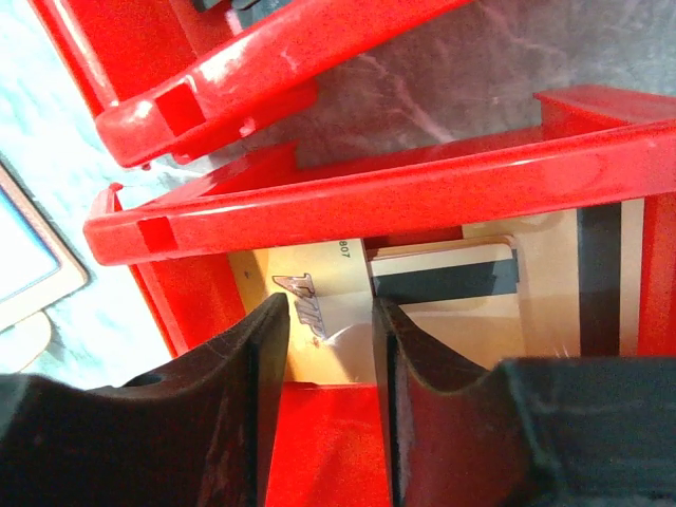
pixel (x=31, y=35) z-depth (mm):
148
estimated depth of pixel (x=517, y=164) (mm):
69
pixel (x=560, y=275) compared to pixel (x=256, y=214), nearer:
pixel (x=256, y=214)
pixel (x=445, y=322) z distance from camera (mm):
146
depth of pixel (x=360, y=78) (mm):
134
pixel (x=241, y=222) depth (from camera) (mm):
83
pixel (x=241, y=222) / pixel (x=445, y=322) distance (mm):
90
